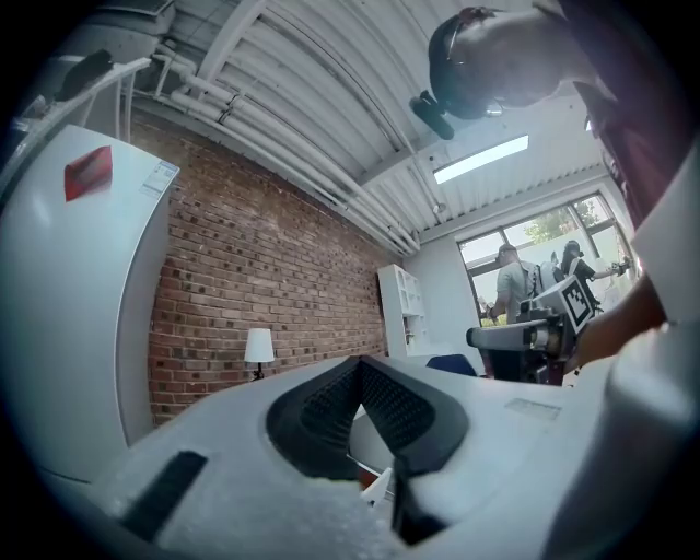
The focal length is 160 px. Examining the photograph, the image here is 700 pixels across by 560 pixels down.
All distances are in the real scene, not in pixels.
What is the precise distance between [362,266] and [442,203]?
143.1cm

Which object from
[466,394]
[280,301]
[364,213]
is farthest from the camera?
[364,213]

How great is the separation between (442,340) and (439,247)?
179.9cm

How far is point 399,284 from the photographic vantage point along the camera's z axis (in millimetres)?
2175

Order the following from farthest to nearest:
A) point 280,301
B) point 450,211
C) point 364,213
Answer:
point 450,211 > point 364,213 > point 280,301

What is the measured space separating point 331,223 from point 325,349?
141.4 cm

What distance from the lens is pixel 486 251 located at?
275.4 centimetres

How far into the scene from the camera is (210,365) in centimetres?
67.5

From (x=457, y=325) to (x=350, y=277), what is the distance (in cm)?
212.7

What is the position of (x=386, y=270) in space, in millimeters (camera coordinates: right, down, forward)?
(452, -110, 2276)

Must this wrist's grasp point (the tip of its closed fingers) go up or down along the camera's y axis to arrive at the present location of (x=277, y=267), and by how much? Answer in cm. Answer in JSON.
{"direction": "up", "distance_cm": 14.0}

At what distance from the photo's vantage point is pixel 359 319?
181.5cm

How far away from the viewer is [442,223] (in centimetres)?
307.1

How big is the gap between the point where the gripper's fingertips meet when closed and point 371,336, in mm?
1911

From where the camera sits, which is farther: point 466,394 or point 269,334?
point 269,334

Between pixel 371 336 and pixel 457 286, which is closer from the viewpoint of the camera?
pixel 371 336

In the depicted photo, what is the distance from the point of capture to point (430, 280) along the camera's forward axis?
3039 millimetres

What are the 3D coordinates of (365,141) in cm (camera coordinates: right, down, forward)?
(13.1, -155.9, 156.0)

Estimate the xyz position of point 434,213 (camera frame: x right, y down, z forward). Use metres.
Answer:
(1.531, -1.235, 2.849)

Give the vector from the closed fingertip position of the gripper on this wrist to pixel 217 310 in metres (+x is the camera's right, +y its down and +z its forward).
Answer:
(-0.814, 0.133, 0.691)

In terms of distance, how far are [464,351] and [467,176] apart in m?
2.846

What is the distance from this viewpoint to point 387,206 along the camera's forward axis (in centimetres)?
254.3

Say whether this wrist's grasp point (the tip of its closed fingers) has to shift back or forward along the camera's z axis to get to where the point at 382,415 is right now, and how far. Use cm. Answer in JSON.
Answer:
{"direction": "back", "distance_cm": 2.9}

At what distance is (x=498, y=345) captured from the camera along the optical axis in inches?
6.02

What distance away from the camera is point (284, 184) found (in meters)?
1.499

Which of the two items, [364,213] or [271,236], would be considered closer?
[271,236]

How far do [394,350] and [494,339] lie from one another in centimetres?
197.8
